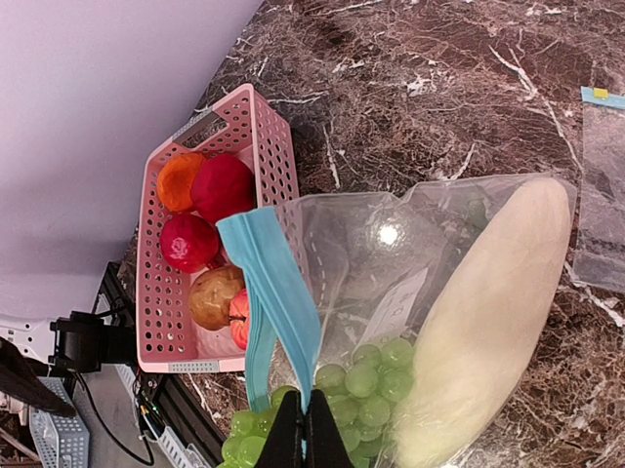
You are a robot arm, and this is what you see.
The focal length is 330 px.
The photo places pixel column 121, row 54 at a depth of 46.2 centimeters.
Along the camera's viewing axis, pixel column 92, row 305 is 62.5 centimeters out.
From where the picture was taken, pixel column 590, row 317 is about 18.5 centimeters away.
Comparing pixel column 147, row 148 with pixel column 70, row 113, the object at greater depth is pixel column 147, row 148.
Pixel column 163, row 409 lies at roughly 42.1 centimeters from the camera.
